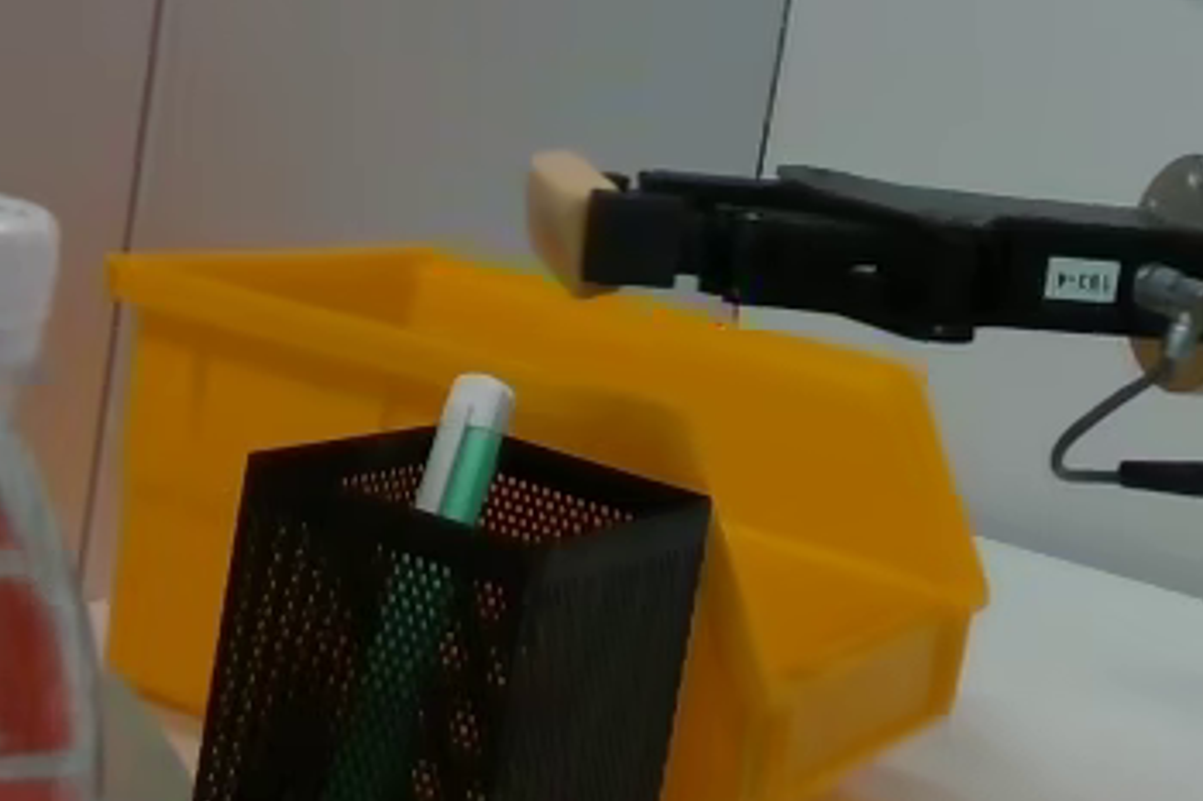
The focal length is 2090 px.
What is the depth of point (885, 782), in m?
0.62
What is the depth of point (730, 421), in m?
0.64
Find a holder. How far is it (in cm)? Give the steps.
Pixel: (431, 775)
Endpoints: (212, 674), (668, 758)
Size in the image = √((668 - 212)² + (758 - 674)²) = 464 px
True size ≈ 9.9 cm
Depth = focal length · true size / size in the image = 2090 · 9.9 / 464 = 44.6 cm
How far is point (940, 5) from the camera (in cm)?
99.5
